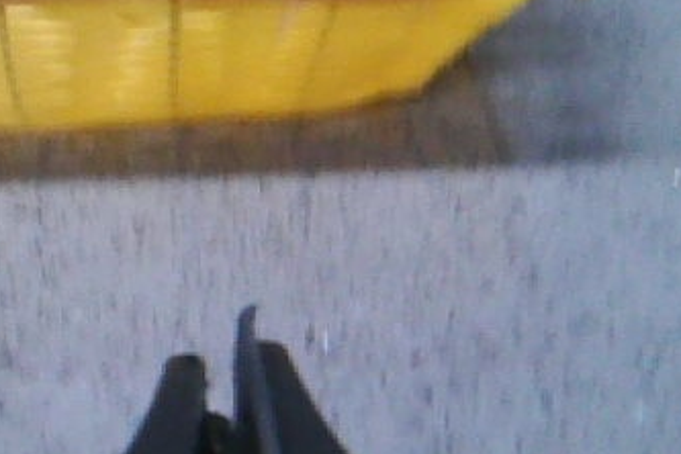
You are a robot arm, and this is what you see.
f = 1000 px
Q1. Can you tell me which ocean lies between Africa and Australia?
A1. The Indian Ocean lies between Africa and Australia.

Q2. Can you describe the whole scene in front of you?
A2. A pale, speckled surface fills most of the view, and the dark fingers of my gripper reach in from the bottom. A bright yellow object with thin dark vertical lines is cut off by the top edge, with a brownish band just below it. The picture is quite blurry, and nothing is held in my gripper that I can see.

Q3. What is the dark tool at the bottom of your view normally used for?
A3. It is normally used for grasping and holding objects.

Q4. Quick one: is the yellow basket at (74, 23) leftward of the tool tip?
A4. yep

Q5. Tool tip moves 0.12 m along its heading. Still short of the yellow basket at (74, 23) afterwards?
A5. yep

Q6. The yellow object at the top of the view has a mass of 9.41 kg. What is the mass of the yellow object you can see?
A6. Its mass is 9.41 kg.

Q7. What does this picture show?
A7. It shows a blurry view of my dark gripper over a speckled pale grey surface, with part of a bright yellow object at the top.

